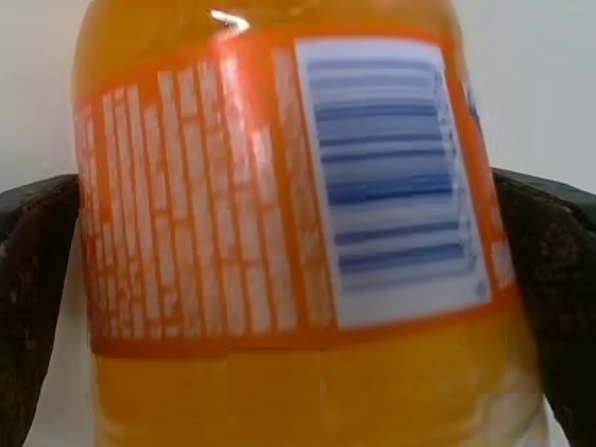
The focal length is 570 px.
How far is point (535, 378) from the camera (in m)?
0.073
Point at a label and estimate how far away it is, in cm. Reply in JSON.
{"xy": [290, 188], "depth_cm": 6.9}
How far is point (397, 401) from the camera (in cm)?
6.8
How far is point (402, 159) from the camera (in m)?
0.071
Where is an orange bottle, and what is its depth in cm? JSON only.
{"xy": [305, 313], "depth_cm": 6.7}
